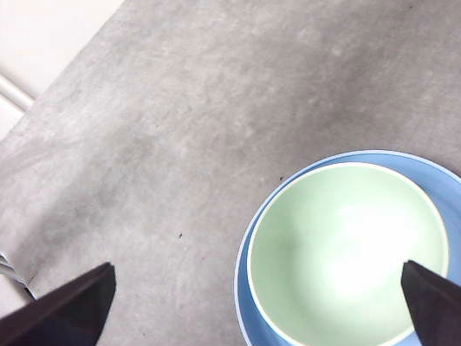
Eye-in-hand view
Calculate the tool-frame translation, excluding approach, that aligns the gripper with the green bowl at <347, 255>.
72mm to the right, 101mm down.
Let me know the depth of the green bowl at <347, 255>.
321mm.
